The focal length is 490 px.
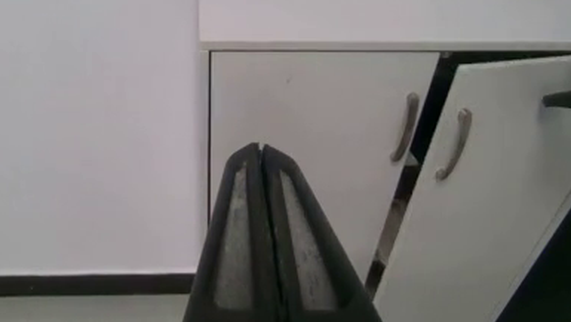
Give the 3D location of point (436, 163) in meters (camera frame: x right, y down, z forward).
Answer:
(0.199, 0.005, 0.687)

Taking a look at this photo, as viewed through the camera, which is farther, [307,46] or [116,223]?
[116,223]

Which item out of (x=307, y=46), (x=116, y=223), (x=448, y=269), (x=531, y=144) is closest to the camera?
(x=307, y=46)

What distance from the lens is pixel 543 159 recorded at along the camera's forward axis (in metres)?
0.715

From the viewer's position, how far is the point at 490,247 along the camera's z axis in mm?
819

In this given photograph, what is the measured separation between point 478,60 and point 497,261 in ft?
1.269

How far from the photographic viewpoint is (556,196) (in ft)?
2.519

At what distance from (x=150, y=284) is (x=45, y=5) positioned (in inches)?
27.87

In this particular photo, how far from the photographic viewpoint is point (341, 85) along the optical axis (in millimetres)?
580

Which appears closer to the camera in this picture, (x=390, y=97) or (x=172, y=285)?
(x=390, y=97)

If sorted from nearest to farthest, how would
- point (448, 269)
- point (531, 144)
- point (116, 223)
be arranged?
1. point (531, 144)
2. point (448, 269)
3. point (116, 223)

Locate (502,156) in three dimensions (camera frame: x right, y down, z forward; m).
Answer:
(0.287, -0.005, 0.699)

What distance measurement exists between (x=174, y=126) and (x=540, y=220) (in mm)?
637

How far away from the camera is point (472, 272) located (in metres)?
0.857

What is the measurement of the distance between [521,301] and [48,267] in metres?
1.088

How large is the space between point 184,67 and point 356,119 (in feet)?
1.237

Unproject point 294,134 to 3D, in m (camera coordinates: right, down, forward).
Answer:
(0.008, -0.032, 0.607)

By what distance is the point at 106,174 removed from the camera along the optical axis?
975mm

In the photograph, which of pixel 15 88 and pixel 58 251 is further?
pixel 58 251

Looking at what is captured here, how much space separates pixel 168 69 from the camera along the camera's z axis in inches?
33.69

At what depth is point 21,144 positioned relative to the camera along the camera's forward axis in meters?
0.897

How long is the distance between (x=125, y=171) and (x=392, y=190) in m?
0.552

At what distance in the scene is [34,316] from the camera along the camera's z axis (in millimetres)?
1114
